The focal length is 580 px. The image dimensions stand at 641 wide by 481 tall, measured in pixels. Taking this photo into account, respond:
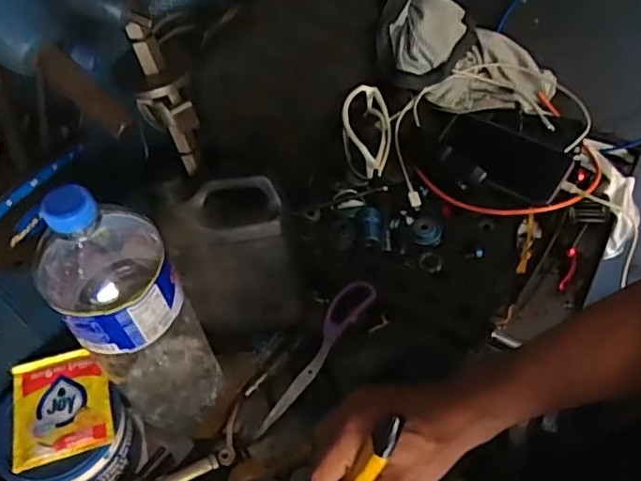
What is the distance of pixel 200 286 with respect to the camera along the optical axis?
0.586 m

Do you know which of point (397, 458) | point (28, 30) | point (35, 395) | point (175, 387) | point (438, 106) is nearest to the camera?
point (28, 30)

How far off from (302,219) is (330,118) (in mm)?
133

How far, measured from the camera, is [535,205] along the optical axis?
0.630 m

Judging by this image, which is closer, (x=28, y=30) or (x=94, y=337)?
(x=28, y=30)

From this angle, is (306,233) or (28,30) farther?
(306,233)

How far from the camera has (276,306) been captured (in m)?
0.608

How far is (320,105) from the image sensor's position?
68.3 centimetres

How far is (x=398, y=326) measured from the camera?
58.1 cm

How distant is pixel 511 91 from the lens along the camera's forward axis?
74.1 cm

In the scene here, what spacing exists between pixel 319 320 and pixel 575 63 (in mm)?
464

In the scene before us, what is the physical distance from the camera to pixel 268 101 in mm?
600

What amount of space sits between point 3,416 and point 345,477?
0.305 m

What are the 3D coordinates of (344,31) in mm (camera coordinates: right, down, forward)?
(29, -248, 682)

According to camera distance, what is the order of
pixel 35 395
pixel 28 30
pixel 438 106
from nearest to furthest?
1. pixel 28 30
2. pixel 35 395
3. pixel 438 106

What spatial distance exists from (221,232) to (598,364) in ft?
1.118

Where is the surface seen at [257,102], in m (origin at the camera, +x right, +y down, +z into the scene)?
(-0.062, -0.137, 0.576)

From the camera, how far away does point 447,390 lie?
428 millimetres

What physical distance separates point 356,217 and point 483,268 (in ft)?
0.500

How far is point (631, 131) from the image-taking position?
740 mm

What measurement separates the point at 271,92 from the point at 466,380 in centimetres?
35.4

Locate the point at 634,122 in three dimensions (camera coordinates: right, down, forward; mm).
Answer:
(411, -154, 732)

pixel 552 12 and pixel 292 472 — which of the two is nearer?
pixel 292 472
